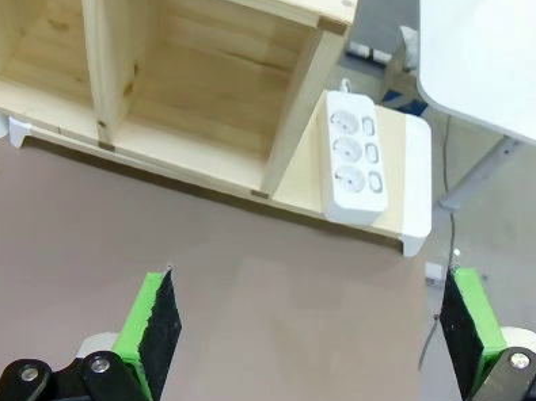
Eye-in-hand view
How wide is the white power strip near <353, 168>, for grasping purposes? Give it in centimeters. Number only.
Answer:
7.5
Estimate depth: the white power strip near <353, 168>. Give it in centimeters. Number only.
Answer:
58.4
